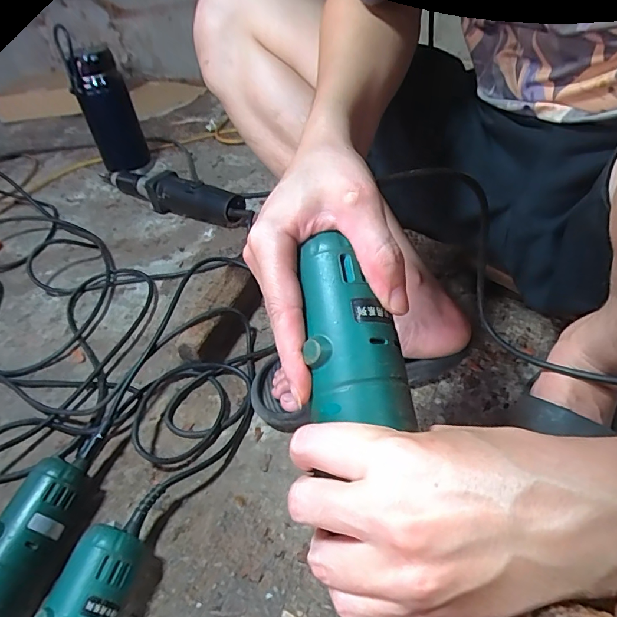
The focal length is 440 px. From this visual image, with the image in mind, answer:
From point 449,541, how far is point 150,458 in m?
0.366

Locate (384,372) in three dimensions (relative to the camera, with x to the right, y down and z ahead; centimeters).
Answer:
(3.6, 3.1, 21.0)

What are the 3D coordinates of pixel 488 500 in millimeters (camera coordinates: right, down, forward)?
(66, 70, 161)

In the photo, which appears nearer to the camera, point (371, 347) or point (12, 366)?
point (371, 347)

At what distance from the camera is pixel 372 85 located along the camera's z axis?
32.8cm

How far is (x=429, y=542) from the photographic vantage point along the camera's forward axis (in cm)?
15.5

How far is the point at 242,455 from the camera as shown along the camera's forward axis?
1.522ft

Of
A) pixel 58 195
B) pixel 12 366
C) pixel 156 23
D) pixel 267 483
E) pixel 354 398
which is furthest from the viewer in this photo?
pixel 156 23

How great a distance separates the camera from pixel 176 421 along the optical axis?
496mm

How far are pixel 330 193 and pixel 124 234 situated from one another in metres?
0.678

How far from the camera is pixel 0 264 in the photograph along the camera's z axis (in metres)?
0.758

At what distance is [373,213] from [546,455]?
13.2 centimetres

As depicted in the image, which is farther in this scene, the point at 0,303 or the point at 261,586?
the point at 0,303

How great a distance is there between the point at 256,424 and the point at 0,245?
2.063 ft

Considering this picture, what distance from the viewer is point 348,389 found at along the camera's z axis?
0.207 metres

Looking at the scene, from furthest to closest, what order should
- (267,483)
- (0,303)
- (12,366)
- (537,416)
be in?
(0,303), (12,366), (267,483), (537,416)

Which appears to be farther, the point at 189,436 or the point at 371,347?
the point at 189,436

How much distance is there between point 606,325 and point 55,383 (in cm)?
59.0

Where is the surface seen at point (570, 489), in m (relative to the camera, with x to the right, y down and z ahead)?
(0.097, 0.067, 0.163)

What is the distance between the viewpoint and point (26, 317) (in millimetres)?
651

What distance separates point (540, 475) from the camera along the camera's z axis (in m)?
0.167

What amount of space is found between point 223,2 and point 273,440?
0.459 m

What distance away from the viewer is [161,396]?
522 millimetres
